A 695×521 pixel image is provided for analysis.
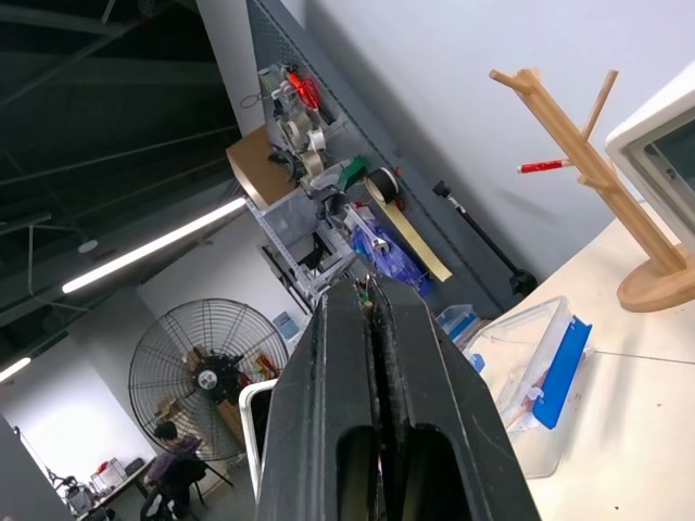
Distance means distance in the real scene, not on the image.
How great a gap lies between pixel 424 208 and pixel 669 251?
2.452 feet

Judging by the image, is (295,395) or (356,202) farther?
(356,202)

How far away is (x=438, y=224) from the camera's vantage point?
1.165m

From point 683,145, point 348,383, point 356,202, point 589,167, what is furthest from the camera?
point 356,202

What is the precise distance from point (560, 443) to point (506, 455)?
0.373 metres

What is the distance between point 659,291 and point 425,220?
2.595ft

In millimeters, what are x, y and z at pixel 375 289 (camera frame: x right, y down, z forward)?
(7, 6, 86)

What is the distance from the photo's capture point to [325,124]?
1407mm

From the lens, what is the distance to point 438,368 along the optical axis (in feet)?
0.215

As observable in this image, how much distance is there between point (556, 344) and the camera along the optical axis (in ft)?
1.307

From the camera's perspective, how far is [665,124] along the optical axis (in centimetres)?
27.0

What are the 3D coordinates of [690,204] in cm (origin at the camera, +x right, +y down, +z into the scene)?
(23.7, -3.7, 28.7)

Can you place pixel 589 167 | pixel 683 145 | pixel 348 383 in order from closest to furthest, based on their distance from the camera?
pixel 348 383 → pixel 683 145 → pixel 589 167

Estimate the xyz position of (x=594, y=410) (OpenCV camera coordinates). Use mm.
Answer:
(223, 134, 373)

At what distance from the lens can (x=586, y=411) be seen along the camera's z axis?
0.377 meters

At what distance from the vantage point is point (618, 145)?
300 mm

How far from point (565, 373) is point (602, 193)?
228mm

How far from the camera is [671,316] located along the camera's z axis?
417 mm

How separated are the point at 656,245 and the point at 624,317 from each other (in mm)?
85

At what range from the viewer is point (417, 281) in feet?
4.735

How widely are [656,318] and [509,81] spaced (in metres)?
0.293
